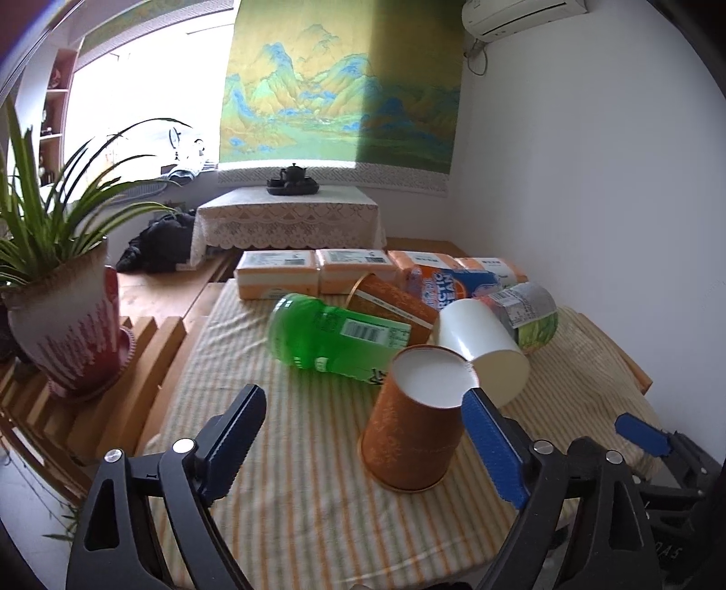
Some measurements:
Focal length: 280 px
Camera-to-surface at x=497, y=262 range? -> 0.445 metres.
How far does the surface at x=417, y=204 lie from the point of view of this shot? -> 1.724 metres.
How far are the surface at x=581, y=382 and the surface at x=193, y=278 from each other? -> 1.314 metres.
Check whether the surface at x=193, y=278 lies at a greater depth than the surface at x=581, y=382. Answer yes or no. -> Yes.
Roughly how far is the surface at x=479, y=277 from the surface at x=497, y=262 in the actual scene? -> 0.134 metres.
What's the as-the-crow-flies distance from the surface at x=141, y=336 to the surface at x=397, y=93? -> 1.763 metres.
